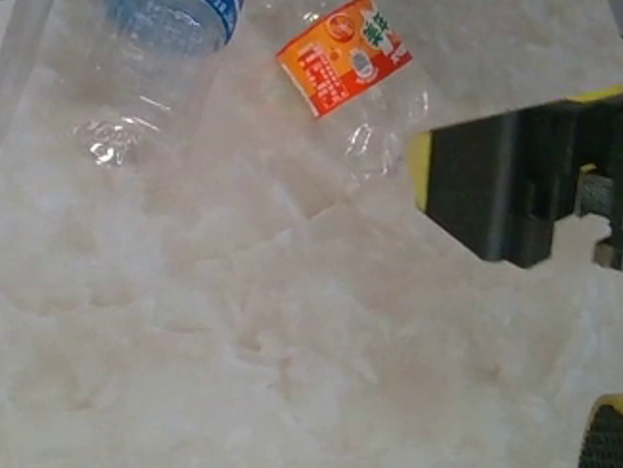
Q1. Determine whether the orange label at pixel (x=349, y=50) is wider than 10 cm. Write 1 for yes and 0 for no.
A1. 0

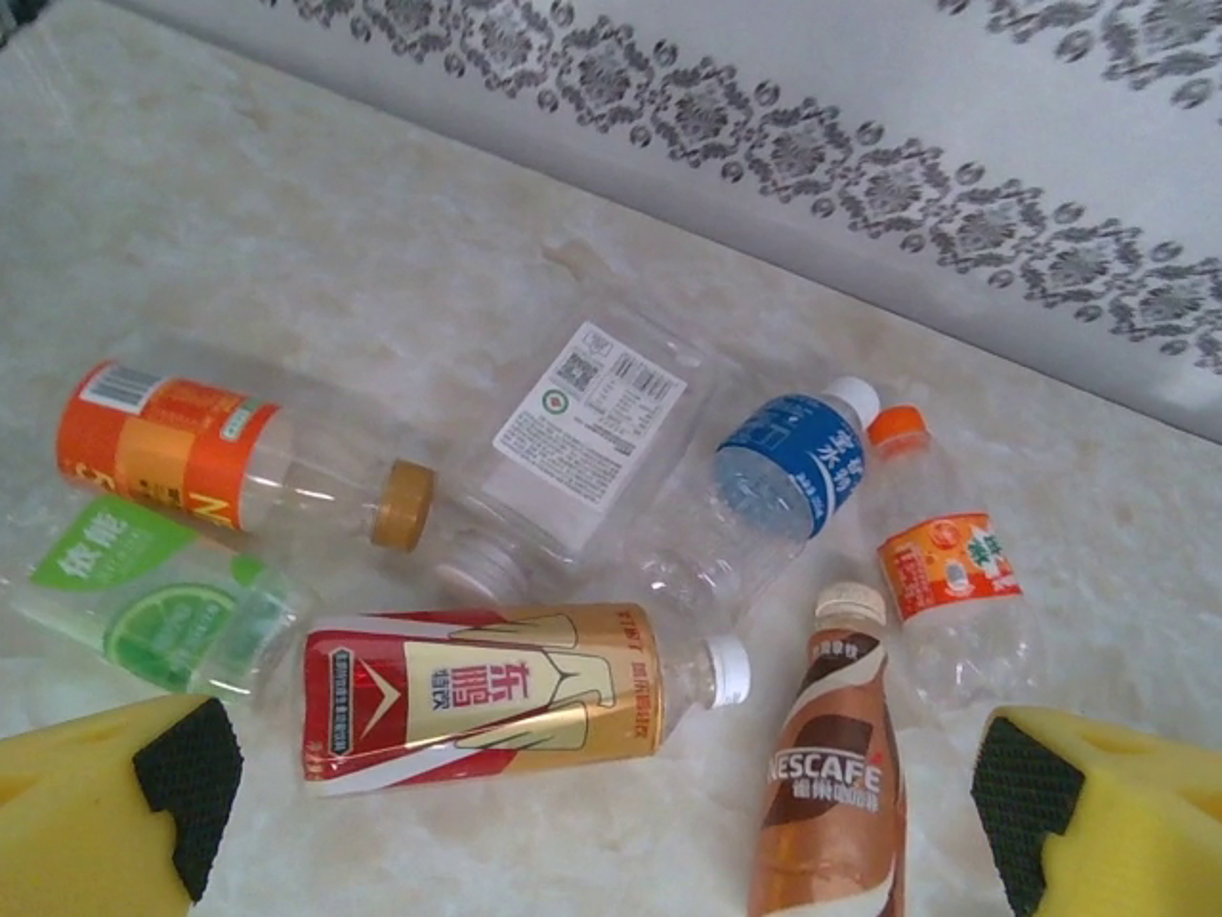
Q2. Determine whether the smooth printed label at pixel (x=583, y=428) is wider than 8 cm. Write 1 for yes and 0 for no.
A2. 0

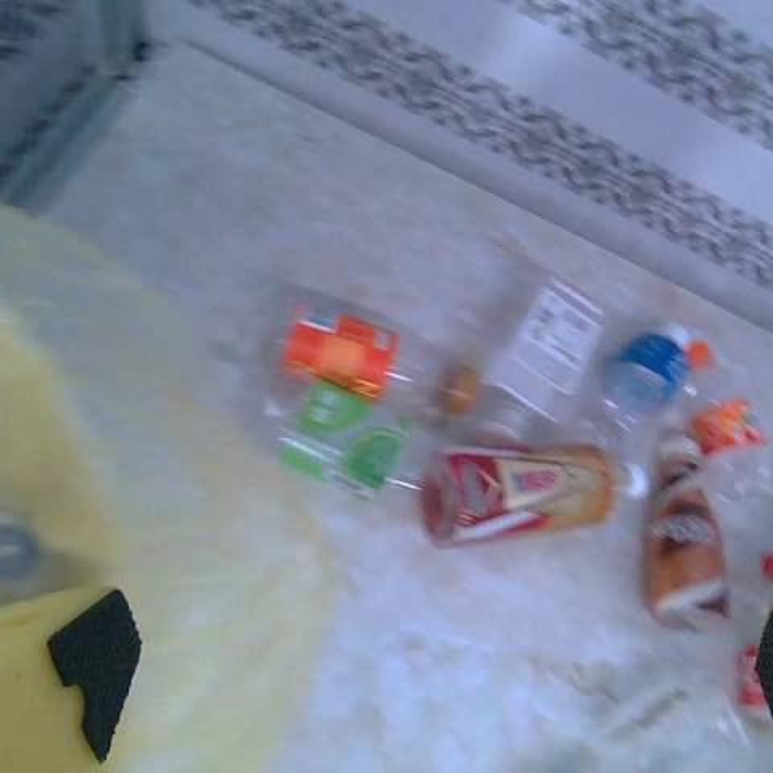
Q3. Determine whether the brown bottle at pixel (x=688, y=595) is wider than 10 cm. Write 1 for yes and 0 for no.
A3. 0

